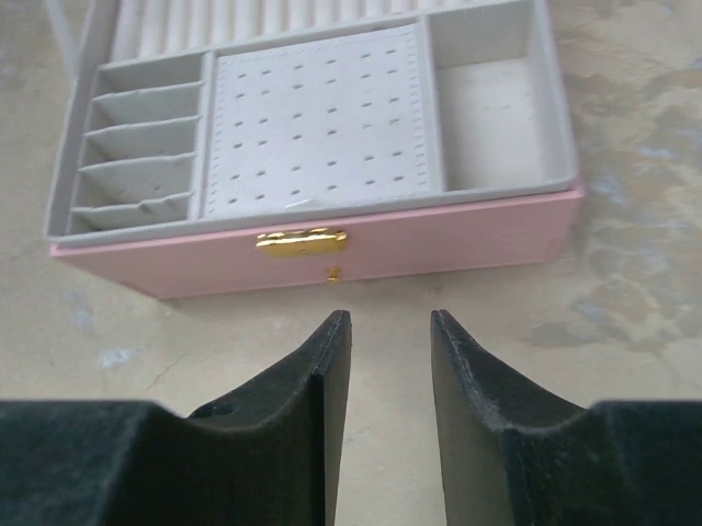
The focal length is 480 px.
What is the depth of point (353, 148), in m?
0.207
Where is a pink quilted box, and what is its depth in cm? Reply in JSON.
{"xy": [316, 143], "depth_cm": 21.1}
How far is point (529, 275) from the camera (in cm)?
25.3
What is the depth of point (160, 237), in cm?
20.2
